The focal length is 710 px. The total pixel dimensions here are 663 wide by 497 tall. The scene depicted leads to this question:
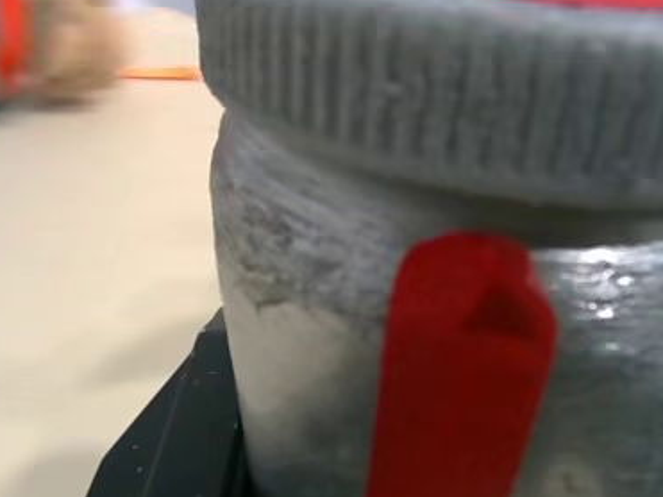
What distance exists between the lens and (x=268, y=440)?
0.060 m

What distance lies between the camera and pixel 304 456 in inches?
2.25

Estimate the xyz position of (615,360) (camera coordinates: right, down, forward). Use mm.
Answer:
(21, 8, 52)

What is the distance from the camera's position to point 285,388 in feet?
0.186

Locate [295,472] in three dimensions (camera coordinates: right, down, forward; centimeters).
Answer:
(-0.3, 1.9, 5.8)

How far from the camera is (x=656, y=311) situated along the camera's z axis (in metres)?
0.052

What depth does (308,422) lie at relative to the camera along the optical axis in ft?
0.184

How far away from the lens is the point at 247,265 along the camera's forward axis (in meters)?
0.058

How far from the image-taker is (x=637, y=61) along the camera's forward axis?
47mm

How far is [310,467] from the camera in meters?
0.057

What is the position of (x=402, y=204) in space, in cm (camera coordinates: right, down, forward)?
(0.5, -0.3, 5.3)

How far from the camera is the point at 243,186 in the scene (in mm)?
58
